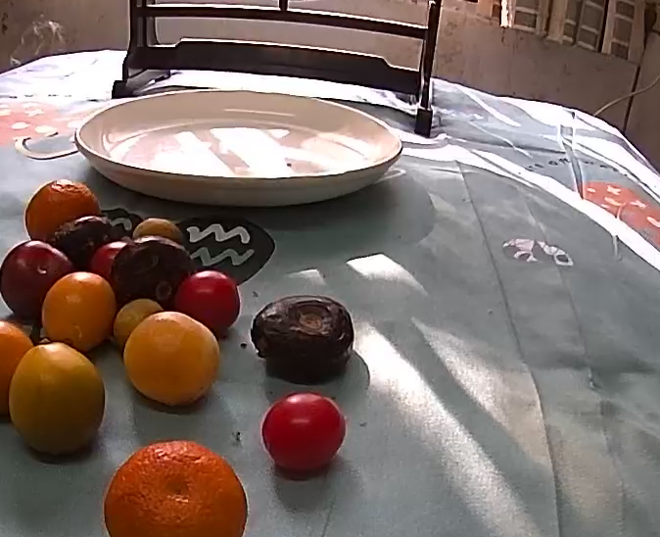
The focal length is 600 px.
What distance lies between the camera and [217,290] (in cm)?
27.9

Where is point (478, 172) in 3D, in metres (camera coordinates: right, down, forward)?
(0.131, -0.088, 0.520)

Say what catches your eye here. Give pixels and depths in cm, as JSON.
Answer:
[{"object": "cloth-covered bench", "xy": [587, 406], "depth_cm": 26.0}]

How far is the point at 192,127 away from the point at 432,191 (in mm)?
226

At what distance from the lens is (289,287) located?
32.7 centimetres

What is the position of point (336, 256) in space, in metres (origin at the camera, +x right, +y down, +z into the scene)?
(0.004, -0.007, 0.361)

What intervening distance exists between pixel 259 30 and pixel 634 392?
1.20 meters

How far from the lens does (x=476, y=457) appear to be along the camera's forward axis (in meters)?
0.23

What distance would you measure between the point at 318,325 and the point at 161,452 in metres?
0.11

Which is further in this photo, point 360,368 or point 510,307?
point 510,307

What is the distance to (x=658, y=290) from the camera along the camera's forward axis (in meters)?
0.38

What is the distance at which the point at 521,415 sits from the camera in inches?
9.84

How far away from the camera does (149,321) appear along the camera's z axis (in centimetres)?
23.6

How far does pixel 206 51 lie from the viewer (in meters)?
0.70

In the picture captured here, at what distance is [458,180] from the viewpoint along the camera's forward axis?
49.9 centimetres

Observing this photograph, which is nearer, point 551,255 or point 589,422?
point 589,422

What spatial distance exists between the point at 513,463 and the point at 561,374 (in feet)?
0.25

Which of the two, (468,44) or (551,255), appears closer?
(551,255)
